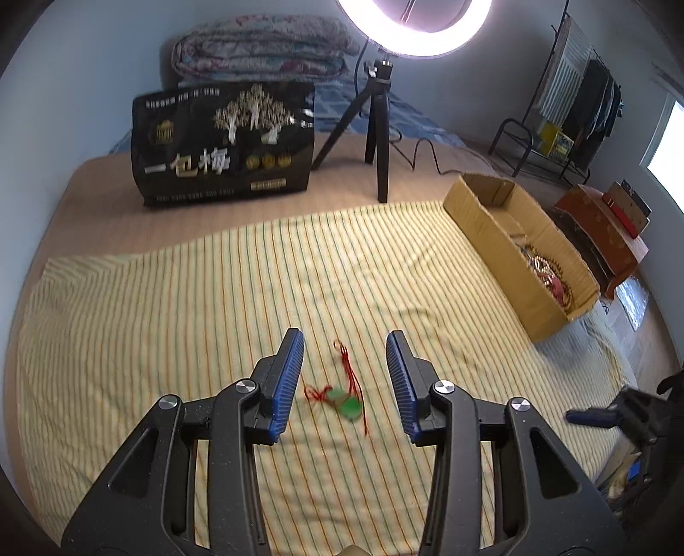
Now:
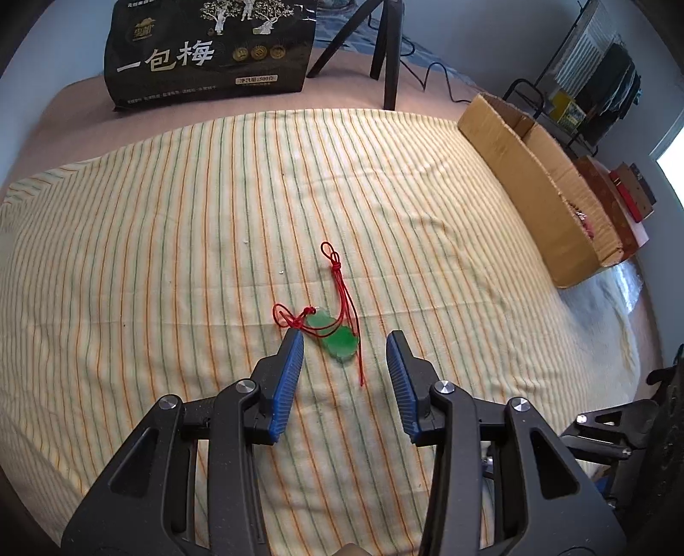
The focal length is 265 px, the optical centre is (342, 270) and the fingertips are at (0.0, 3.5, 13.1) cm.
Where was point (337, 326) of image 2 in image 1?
[348, 397]
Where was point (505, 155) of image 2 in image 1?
[483, 232]
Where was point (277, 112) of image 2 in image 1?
[289, 220]
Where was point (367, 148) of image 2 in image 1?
[364, 249]
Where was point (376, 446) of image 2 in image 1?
[378, 474]
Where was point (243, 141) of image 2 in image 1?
[265, 251]
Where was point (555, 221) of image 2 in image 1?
[527, 287]
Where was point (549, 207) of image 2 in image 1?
[521, 276]
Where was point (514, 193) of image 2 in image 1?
[493, 265]
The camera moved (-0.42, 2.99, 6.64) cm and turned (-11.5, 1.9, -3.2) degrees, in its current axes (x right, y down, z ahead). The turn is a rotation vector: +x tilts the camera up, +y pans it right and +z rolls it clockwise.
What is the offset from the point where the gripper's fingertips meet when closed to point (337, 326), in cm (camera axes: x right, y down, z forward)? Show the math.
Match in image 1: (348, 397)
Lens distortion: too large to triangulate
Depth ≈ 14.0 cm
Right of the camera = (x − centre x) × depth / focal length = (337 − 342) × 14.0 / 265 = -0.3 cm
Down from the camera = (y − centre y) × depth / focal length = (326 − 270) × 14.0 / 265 = 3.0 cm
From the fingertips = (right, down, depth) − fingertips = (-0.3, 3.0, 14.0) − (0.0, 3.5, 13.1) = (-0.3, -0.5, 0.9) cm
Between the fingers? maybe
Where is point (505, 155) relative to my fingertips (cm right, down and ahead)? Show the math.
Match in image 1: (483, 232)
Lens distortion: too large to triangulate
Depth ≈ 23.6 cm
Right of the camera ≈ 18.3 cm
Down from the camera ≈ -12.9 cm
From the fingertips = (right, down, depth) − fingertips = (18.3, -12.9, 23.6) − (0.0, 3.5, 13.1) = (18.3, -16.4, 10.5) cm
Between the fingers? no
